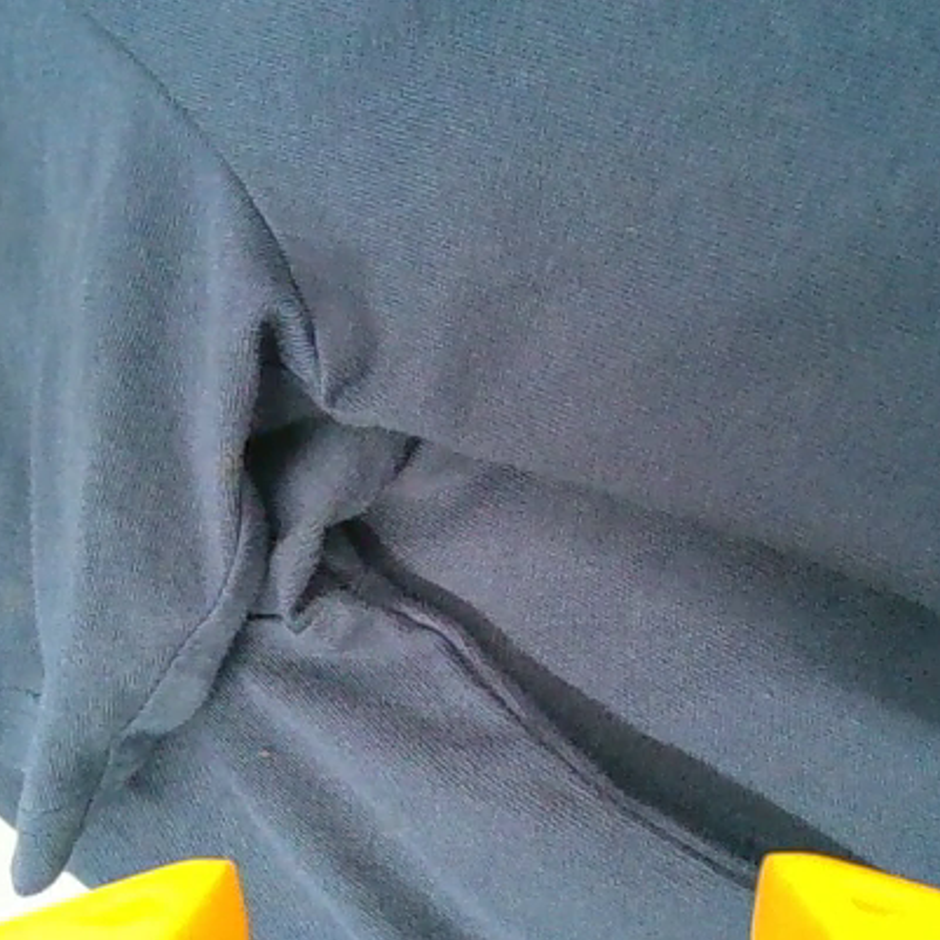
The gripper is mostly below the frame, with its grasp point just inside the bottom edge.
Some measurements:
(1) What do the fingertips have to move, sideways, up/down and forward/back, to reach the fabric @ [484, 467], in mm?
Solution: left by 1, up by 24 and forward by 61
